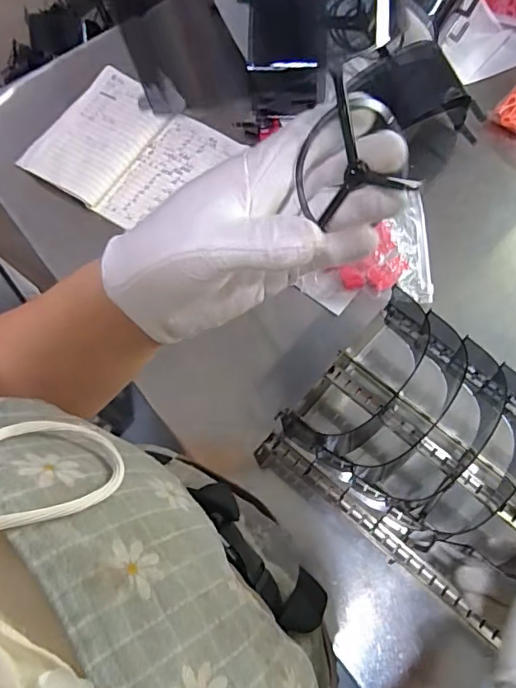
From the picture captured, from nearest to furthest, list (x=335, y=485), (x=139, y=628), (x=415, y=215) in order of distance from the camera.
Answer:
(x=139, y=628) < (x=335, y=485) < (x=415, y=215)

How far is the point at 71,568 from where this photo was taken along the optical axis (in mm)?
191

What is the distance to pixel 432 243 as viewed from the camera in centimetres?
58.7

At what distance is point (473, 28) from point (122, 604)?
799 millimetres

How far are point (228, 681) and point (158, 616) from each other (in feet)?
0.124

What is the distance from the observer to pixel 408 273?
0.563 m

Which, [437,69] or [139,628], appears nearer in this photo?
[139,628]

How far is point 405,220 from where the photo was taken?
1.956ft

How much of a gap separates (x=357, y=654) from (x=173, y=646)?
0.323 m

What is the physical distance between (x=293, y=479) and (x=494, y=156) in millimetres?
474

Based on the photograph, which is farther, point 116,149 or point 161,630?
point 116,149

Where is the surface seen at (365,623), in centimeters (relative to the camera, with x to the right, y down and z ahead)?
(10.1, 26.0, 44.5)

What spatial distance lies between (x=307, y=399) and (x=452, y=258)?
24.0 cm

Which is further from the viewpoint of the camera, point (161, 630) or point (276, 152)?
point (276, 152)

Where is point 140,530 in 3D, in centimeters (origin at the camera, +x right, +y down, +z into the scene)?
(-4.8, 8.1, 21.7)

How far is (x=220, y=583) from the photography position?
22.3 cm

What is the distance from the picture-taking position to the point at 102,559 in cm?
19.9

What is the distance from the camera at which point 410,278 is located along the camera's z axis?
561mm

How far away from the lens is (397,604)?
17.41 inches

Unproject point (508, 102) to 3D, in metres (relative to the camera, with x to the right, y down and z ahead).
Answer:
(0.317, -0.297, 0.634)

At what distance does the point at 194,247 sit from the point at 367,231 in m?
0.093

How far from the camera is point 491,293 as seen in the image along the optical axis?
554 mm

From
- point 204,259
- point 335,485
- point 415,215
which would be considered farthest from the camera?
point 415,215
